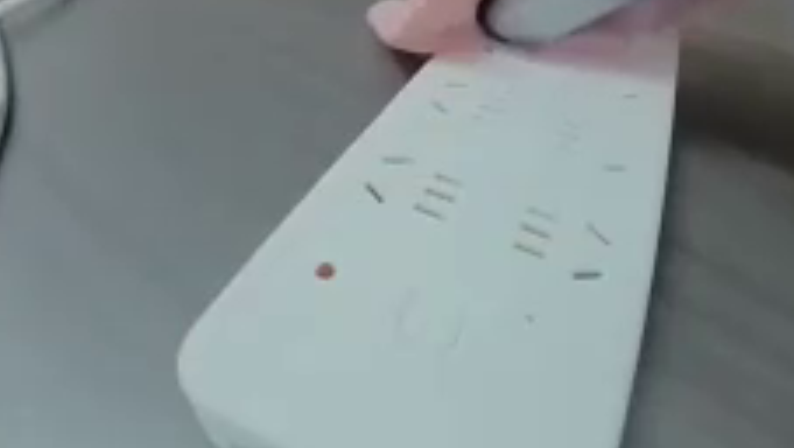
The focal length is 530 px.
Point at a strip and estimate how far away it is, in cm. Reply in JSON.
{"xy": [449, 281], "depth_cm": 11.2}
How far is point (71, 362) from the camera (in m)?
0.12
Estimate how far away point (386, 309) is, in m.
0.11
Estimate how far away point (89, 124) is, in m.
0.18
